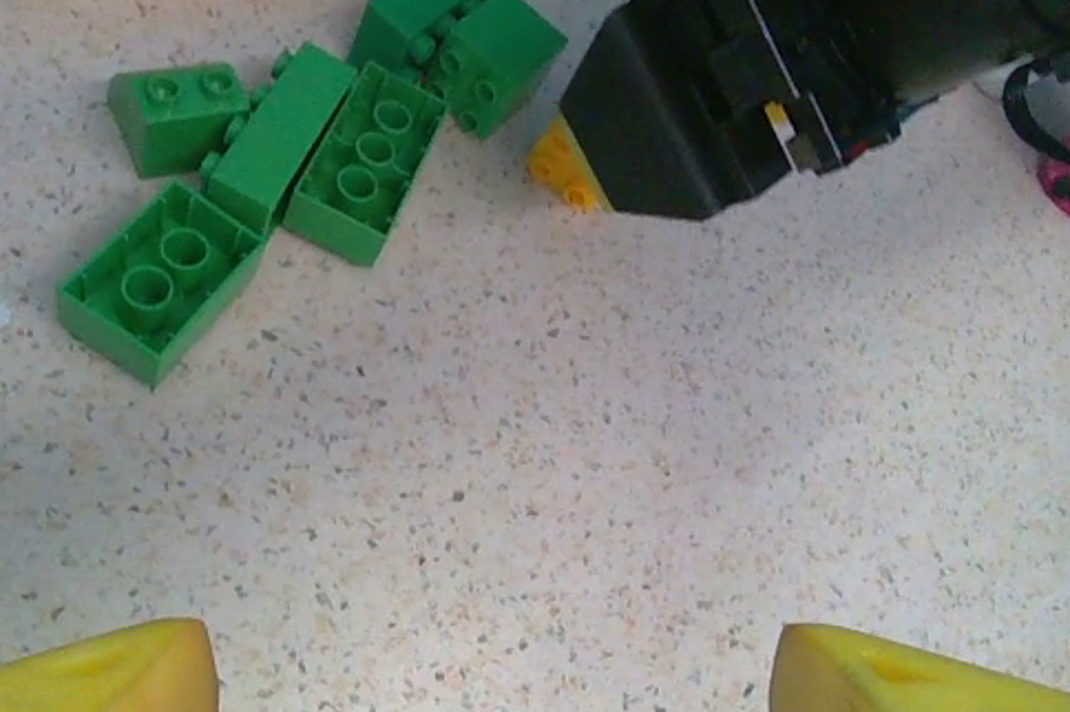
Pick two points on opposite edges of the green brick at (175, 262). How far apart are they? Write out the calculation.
Physical size ~ 5.1 cm
Edge pixels: (96, 349), (221, 212)
Apparent size = sqrt((221 - 96)**2 + (349 - 212)**2) = 185 px
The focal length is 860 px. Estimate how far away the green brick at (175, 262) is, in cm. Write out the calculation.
Depth = focal length * physical size / apparent size = 860 * 5.1 / 185 = 23.7 cm
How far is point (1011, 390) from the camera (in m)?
0.381
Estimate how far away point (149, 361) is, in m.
0.222
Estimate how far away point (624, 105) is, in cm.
23.5
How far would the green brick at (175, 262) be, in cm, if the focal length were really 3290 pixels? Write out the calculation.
Depth = focal length * physical size / apparent size = 3290 * 5.1 / 185 = 90.7 cm
